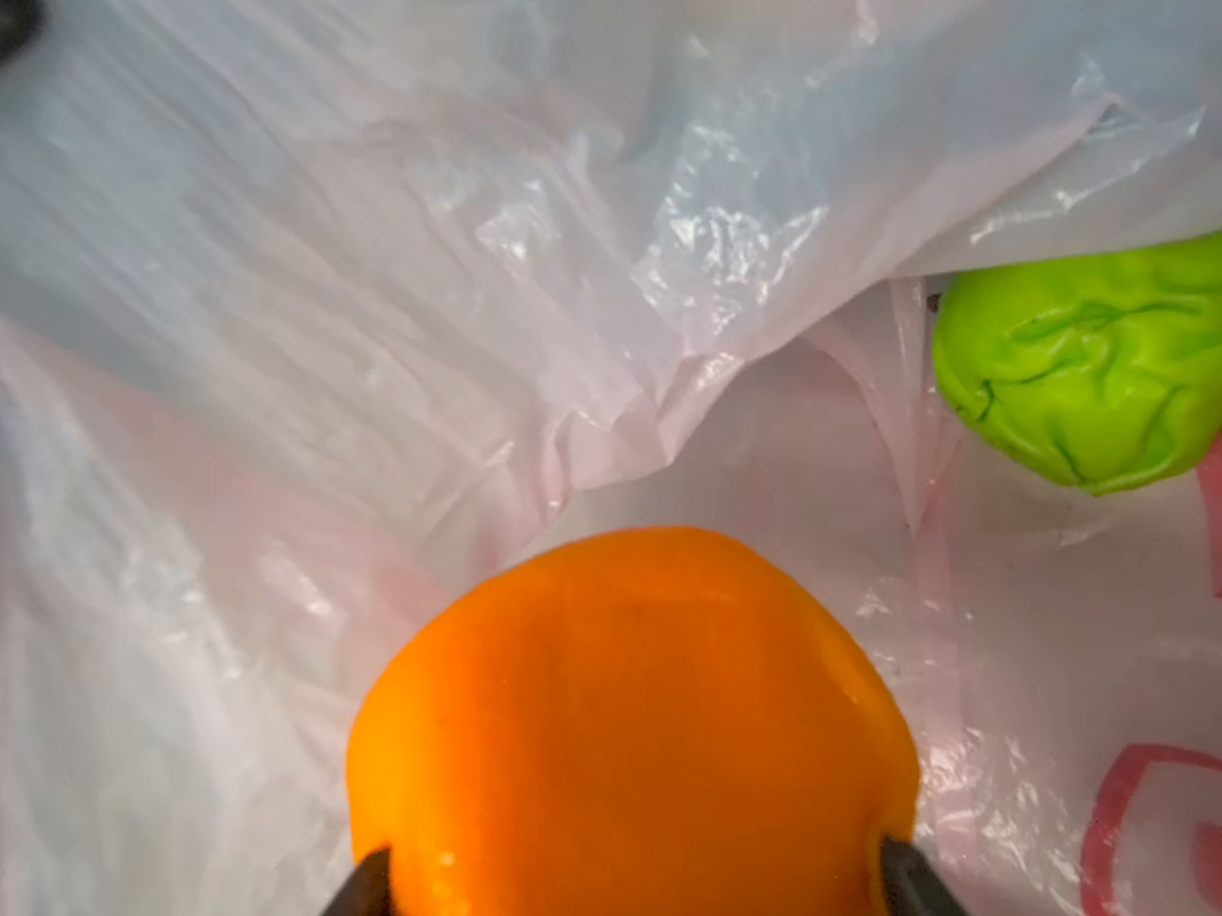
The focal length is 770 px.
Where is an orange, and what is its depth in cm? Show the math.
Position in the image: (636, 772)
Edge pixels: (352, 813), (914, 813)
Size in pixels = 914 - 352 = 562 px
Actual size: about 6.2 cm
Distance from the camera = focal length * actual size / size in pixels = 770 * 6.2 / 562 = 8.5 cm
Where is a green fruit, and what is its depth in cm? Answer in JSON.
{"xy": [1101, 359], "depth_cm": 17.0}
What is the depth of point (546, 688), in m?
0.084
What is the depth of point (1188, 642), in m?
0.181
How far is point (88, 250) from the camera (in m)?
0.092
